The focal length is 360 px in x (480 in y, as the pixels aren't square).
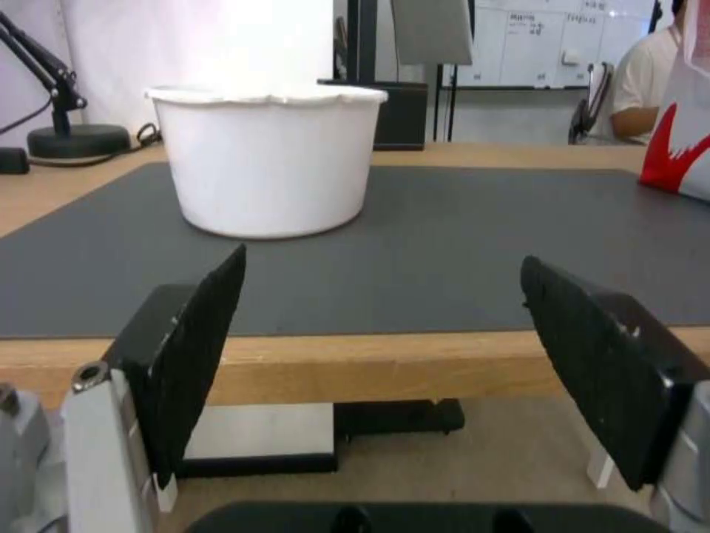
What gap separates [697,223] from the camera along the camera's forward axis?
1.300 feet

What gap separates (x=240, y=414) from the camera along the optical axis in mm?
1108

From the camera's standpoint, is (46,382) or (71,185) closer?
(46,382)

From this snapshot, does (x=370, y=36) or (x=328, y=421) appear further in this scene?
(x=328, y=421)

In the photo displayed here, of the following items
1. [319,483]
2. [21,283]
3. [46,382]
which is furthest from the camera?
[319,483]

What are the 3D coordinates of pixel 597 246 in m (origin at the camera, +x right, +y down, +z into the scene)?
(0.231, -0.014, 0.337)

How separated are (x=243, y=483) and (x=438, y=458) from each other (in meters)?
0.631

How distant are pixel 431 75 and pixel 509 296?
2.729m

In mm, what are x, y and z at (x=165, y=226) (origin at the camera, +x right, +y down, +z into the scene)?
(-181, -28, 344)

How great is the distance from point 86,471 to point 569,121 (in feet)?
11.878

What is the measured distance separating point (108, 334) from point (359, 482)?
1043 millimetres

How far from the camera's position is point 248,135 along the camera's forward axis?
0.920 ft

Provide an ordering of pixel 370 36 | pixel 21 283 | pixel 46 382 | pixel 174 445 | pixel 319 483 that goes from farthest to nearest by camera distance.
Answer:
1. pixel 319 483
2. pixel 370 36
3. pixel 21 283
4. pixel 46 382
5. pixel 174 445

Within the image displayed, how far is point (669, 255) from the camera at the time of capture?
1.060ft

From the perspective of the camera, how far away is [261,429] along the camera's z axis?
112.1 centimetres

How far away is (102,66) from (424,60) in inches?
61.99

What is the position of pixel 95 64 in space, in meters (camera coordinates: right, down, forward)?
(-0.545, -0.316, 0.749)

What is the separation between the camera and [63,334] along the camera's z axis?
207 millimetres

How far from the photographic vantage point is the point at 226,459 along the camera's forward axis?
3.633ft

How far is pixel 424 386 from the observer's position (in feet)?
0.718

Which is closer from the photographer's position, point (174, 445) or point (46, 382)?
point (174, 445)

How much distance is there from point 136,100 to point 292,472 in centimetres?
88.4

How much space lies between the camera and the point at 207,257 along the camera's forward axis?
291mm
